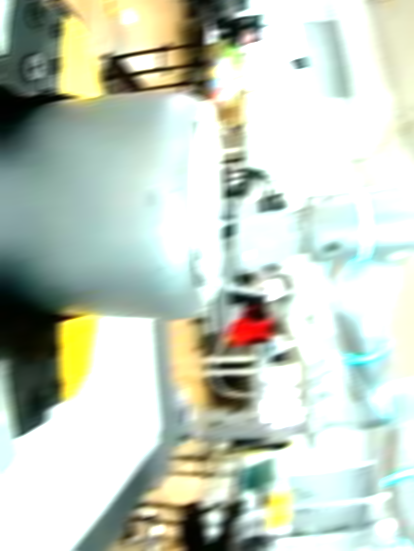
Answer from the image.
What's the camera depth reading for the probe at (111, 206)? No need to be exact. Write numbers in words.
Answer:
seven centimetres
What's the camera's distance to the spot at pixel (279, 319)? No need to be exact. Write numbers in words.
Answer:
one hundred seventy-one centimetres
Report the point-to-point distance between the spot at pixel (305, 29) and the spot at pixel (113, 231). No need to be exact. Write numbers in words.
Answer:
five hundred ninety-three centimetres
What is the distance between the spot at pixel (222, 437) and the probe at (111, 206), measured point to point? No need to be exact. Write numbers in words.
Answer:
two hundred thirty-nine centimetres
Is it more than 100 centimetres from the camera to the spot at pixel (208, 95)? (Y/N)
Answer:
Y
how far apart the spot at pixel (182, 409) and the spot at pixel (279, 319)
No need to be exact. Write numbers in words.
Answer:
one hundred seventeen centimetres
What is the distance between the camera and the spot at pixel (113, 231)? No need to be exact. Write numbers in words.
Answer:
seven centimetres
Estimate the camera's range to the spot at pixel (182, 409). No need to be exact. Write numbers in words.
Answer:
two hundred forty-seven centimetres
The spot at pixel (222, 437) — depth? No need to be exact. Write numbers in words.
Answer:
two hundred twenty-two centimetres
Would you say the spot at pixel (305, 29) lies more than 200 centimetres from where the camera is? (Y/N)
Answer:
Y
